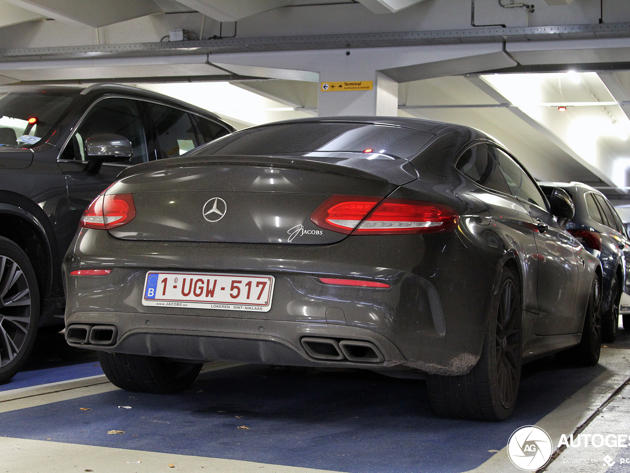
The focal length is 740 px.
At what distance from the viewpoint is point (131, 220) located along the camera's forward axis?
3119mm

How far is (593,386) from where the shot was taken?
15.1ft

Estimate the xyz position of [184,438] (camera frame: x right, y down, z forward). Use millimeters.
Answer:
(-525, 814, 2994)

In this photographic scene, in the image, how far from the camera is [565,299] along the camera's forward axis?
443cm

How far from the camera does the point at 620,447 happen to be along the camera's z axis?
3034 millimetres

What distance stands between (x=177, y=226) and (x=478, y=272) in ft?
4.08

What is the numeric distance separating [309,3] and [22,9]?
4784 mm

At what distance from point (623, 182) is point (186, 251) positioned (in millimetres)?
27871

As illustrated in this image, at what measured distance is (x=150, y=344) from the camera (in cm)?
303

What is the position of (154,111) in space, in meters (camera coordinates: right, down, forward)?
(-1.17, -0.91, 5.41)

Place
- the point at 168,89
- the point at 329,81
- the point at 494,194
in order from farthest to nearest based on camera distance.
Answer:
the point at 168,89, the point at 329,81, the point at 494,194

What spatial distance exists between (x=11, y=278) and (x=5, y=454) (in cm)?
160

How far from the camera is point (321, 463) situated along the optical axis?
8.77 feet

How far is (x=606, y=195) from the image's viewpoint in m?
30.4

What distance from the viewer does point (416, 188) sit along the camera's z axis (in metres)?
2.95

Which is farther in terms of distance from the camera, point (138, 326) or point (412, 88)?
point (412, 88)

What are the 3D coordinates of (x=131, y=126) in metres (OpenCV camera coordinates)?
(-1.28, -0.76, 5.17)

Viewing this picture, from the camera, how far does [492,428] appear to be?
3.28m

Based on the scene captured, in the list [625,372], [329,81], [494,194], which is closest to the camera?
[494,194]

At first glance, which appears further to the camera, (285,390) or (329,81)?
(329,81)

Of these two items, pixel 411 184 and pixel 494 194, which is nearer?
pixel 411 184

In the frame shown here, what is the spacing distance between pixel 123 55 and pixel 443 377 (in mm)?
10541

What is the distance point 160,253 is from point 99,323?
0.40 m
